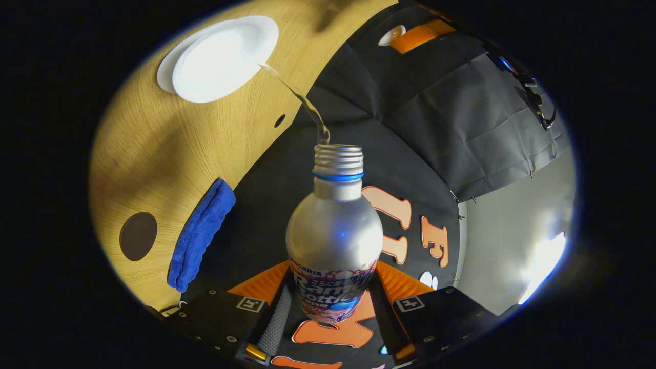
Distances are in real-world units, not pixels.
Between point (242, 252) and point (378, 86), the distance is 0.870m.
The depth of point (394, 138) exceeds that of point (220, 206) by 0.385m.
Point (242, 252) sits 0.376m from the camera.
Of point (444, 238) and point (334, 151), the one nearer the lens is point (334, 151).
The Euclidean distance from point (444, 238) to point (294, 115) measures 1.031m.
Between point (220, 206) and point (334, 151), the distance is 0.338m.
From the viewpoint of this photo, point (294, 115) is 0.563m away.
